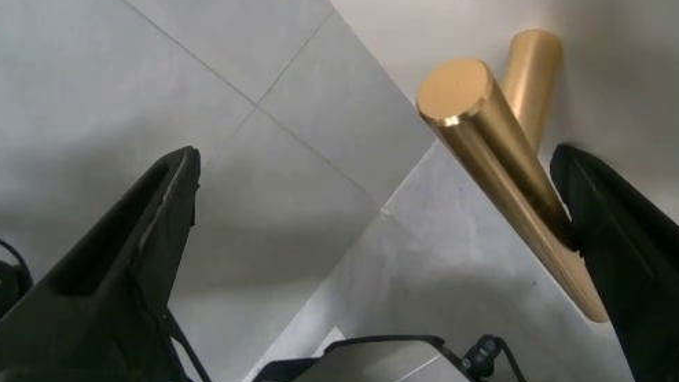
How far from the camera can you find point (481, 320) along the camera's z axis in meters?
0.766

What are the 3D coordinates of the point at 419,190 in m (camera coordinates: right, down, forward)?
(0.166, -0.002, 0.923)

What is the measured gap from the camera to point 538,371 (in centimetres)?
68.2

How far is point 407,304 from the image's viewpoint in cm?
86.7

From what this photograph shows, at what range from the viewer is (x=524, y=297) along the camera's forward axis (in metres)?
0.733

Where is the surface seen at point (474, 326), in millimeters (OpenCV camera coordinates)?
(231, 229, 773)

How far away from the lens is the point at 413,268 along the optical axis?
0.888 meters

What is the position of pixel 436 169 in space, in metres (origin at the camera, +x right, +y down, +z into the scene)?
(0.196, -0.044, 0.906)

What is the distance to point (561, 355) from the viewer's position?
67.2 cm

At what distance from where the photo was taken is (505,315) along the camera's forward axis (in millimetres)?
745

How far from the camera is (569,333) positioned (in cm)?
67.6

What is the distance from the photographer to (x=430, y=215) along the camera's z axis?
0.896m
